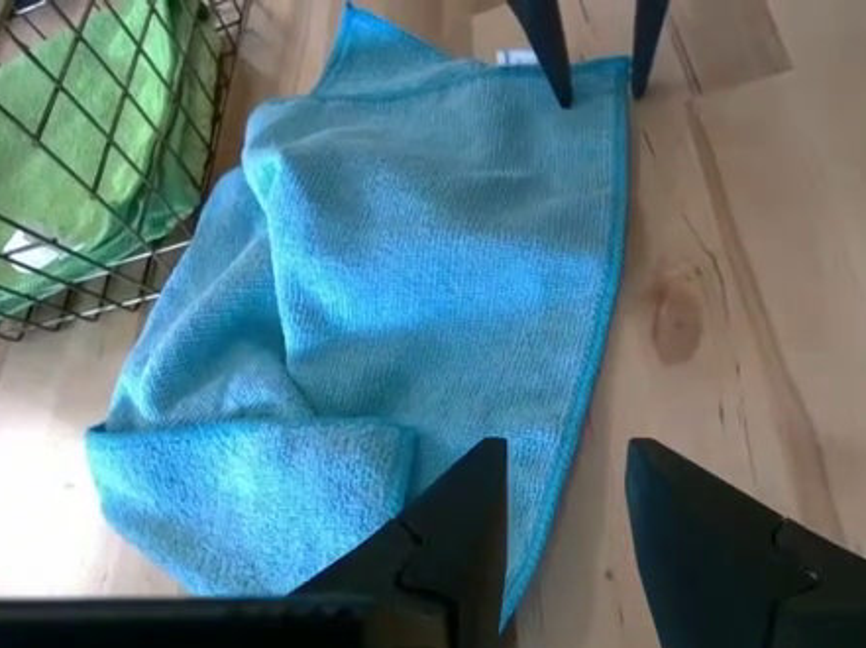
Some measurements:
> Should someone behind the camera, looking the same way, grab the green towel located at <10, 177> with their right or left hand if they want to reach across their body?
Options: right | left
right
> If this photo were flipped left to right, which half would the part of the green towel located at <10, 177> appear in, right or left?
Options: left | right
right
